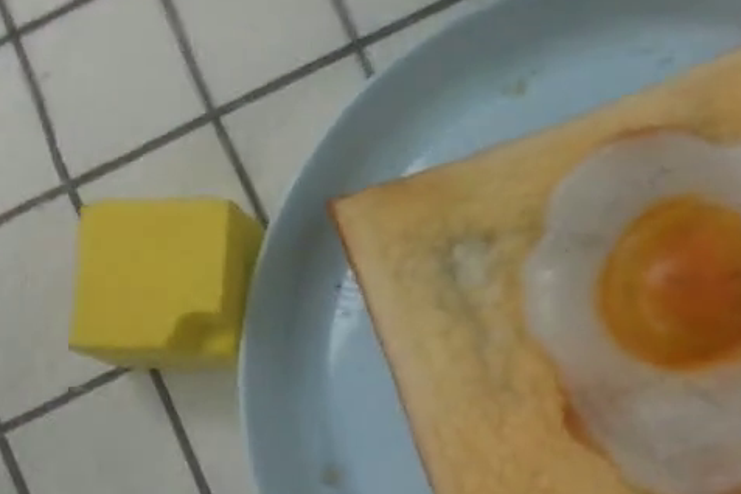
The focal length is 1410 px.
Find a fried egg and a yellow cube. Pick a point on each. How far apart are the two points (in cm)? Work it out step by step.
Fried egg: pixel (676, 260), depth ~ 31.4 cm
Yellow cube: pixel (165, 247), depth ~ 32.2 cm
Difference across the image ~ 11.6 cm
Depth difference = 32.2 - 31.4 = 0.8 cm
Straight-line distance = sqrt(difference across the image**2 + depth difference**2) = sqrt(11.6**2 + 0.8**2) = 11.6 cm
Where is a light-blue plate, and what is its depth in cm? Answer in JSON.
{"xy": [608, 27], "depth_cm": 34.6}
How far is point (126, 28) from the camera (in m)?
0.369
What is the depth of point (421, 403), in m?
0.326
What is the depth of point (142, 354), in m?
0.327
